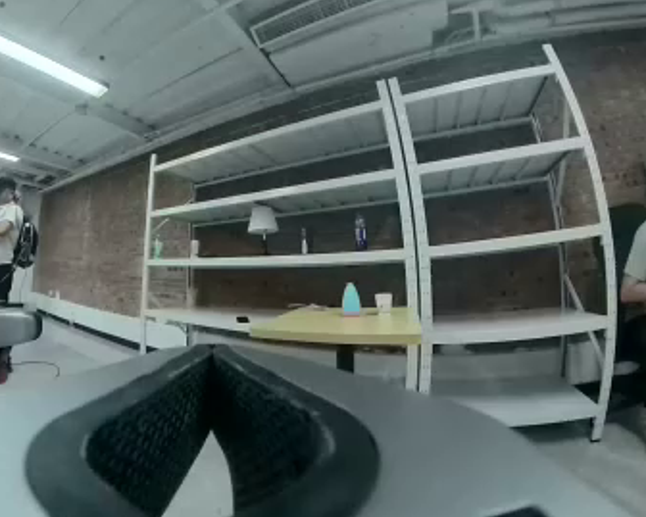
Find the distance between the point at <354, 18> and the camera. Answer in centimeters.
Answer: 171.2 cm.
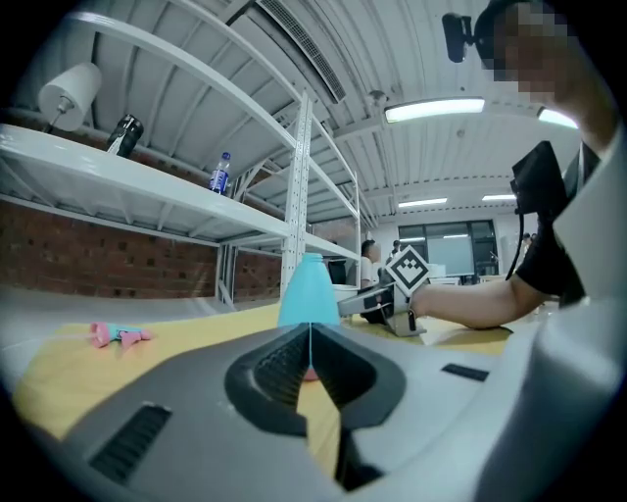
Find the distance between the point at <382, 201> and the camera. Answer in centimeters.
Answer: 394.1 cm.
